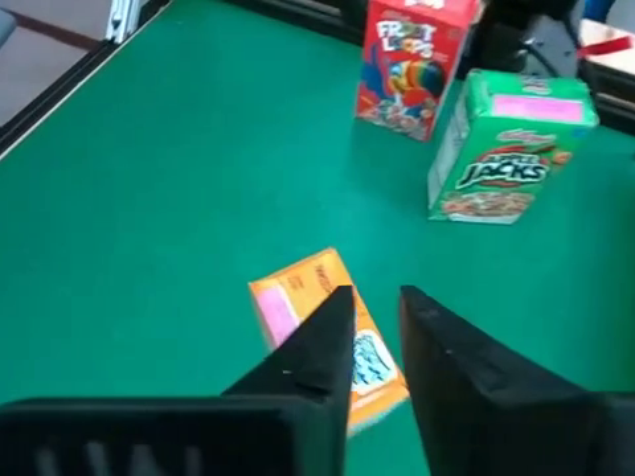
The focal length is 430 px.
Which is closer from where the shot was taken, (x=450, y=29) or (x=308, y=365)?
(x=308, y=365)

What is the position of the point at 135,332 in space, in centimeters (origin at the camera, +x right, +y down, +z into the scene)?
(-12.3, 6.4, 30.0)

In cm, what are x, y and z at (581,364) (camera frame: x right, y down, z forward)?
(18.7, 9.0, 29.5)

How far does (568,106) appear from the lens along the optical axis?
24.9 cm

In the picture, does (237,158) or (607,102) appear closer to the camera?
(237,158)

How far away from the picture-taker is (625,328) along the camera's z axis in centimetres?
30.9

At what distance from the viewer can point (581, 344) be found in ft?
0.991

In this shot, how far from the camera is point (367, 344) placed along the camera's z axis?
0.174 meters

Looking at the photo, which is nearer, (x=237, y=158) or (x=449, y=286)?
(x=449, y=286)

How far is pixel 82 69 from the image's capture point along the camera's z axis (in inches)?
16.92

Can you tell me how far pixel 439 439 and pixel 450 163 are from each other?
246 millimetres

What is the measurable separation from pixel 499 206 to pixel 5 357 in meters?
0.359

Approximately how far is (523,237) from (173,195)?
288mm

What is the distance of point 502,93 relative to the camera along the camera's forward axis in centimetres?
25.2

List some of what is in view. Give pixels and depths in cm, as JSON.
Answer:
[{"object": "orange cereal box", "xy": [310, 290], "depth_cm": 18.6}]

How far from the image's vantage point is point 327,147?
1.275 feet

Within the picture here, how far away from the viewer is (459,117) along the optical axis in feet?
0.908

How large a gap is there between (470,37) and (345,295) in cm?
42.6
